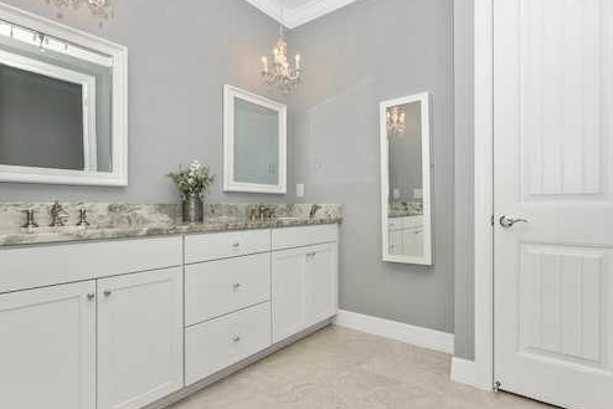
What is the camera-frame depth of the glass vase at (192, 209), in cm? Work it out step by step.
Edge pixels: (192, 192), (192, 223)
Physical size across the line of sight ≈ 20.3 cm
Apparent size = 223 − 192 = 31 px
Focal length ≈ 330 px
Depth = focal length × physical size ÷ apparent size = 330 × 20.3 ÷ 31 = 216.1 cm
